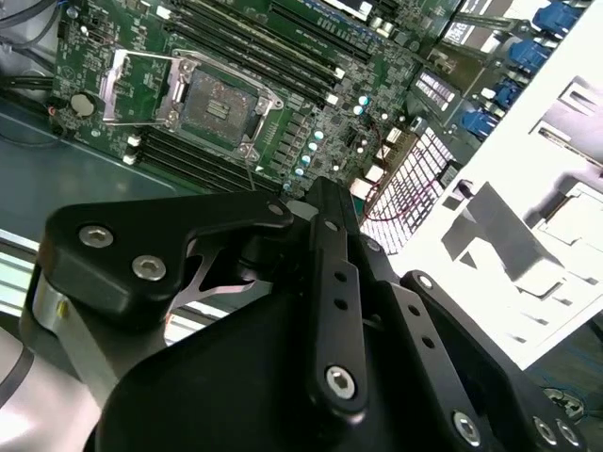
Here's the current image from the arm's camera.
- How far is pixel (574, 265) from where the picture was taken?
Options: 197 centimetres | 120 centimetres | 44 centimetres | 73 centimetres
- 44 centimetres
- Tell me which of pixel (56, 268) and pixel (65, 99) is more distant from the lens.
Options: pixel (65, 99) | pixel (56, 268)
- pixel (65, 99)
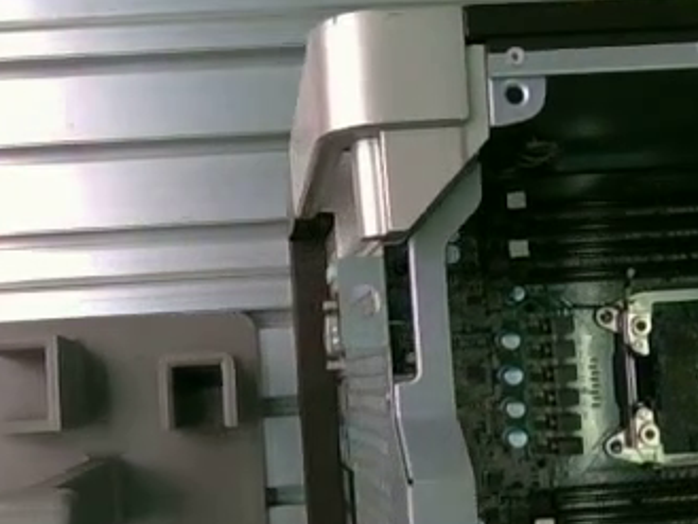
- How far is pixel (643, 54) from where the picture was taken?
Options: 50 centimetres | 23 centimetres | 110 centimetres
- 23 centimetres
